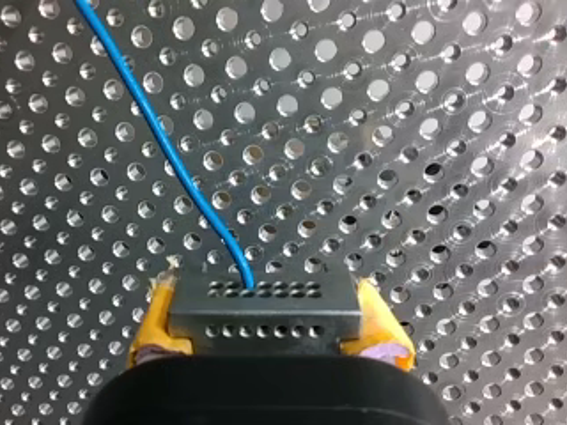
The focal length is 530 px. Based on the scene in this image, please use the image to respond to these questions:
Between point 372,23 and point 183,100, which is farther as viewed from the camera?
point 183,100

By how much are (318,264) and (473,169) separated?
0.278 ft

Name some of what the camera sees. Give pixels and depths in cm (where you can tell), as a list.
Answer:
- black connector [264,312]: 12.0 cm
- perforated table [452,133]: 23.8 cm
- blue cable [170,151]

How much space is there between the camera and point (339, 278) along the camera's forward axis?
0.133 m

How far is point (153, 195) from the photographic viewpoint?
0.869 feet

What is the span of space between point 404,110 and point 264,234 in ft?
0.290

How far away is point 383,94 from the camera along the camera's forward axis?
0.774 ft

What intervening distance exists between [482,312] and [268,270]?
10.7cm

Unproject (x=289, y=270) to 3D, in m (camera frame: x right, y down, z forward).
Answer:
(0.003, 0.029, 0.270)

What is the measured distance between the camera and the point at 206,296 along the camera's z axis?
0.414ft

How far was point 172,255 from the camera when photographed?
0.275m

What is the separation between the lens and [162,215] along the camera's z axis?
0.268 metres

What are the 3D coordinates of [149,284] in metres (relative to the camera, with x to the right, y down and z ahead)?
(-0.072, 0.039, 0.283)

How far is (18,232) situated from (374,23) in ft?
0.686

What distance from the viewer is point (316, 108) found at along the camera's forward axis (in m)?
0.241

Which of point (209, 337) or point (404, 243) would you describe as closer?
point (209, 337)

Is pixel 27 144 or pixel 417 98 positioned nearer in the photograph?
pixel 417 98

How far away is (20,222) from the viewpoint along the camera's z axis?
0.918 ft
